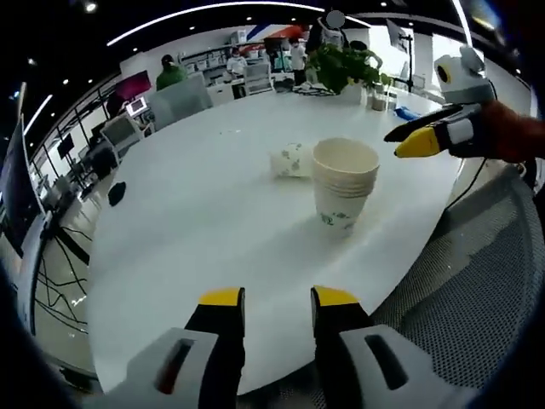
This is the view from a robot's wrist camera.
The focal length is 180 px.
Relative to the camera, the potted plant at [341, 65] sits at a depth of 52 centimeters.
For the spot at pixel [295, 57] versus the spot at pixel [206, 115], closer to the camera is the spot at pixel [206, 115].
Going straight from the potted plant at [341, 65] to the spot at pixel [295, 57] covers 357 centimeters.
Between the spot at pixel [232, 56] and the spot at pixel [161, 135], the distance is 389 centimeters.
Of the spot at pixel [272, 300] and the spot at pixel [161, 135], the more distant from the viewpoint is the spot at pixel [161, 135].
The spot at pixel [341, 202] is at a depth of 18 centimeters.
Comparing how far the spot at pixel [203, 161] and the spot at pixel [232, 56] are from the camera, the farther is the spot at pixel [232, 56].
